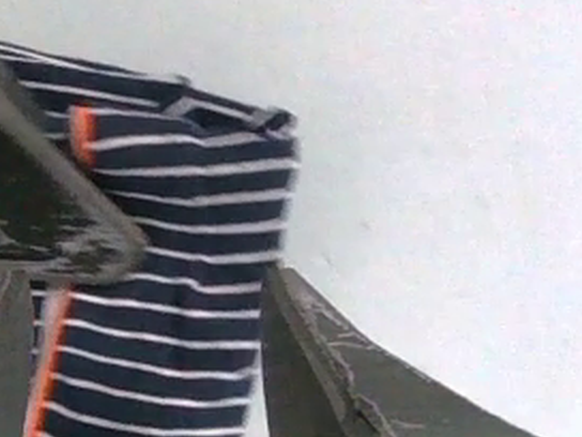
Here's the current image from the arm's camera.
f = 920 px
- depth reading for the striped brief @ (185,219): 203 mm.
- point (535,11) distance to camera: 215 mm.
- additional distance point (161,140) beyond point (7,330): 77 mm.
